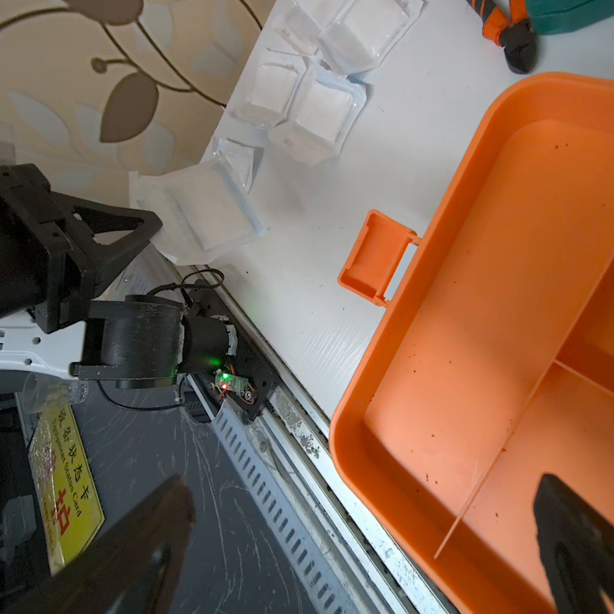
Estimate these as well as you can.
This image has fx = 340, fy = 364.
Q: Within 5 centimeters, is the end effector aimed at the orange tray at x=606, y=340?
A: no
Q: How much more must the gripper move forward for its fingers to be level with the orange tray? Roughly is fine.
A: roughly 5 centimeters
